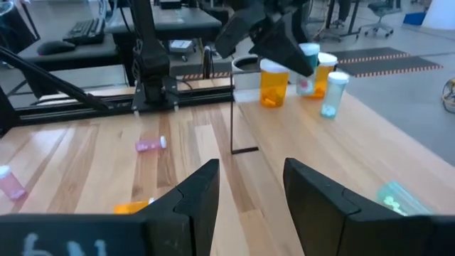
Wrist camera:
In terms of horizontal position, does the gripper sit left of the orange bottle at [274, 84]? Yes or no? yes
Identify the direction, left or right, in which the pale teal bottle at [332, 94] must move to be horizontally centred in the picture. left
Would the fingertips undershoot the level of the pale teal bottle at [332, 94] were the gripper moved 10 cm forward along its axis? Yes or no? yes
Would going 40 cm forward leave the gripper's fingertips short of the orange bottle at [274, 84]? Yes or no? no
